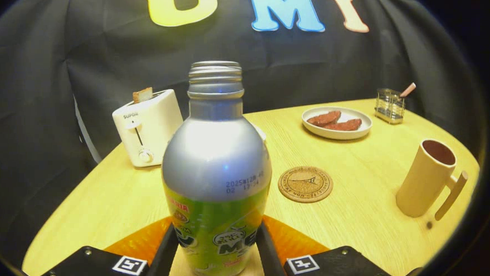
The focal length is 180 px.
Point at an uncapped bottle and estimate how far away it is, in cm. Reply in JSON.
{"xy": [216, 172], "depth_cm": 8.0}
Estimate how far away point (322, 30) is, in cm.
50.0
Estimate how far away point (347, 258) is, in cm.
5.6
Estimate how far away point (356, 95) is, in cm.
62.2
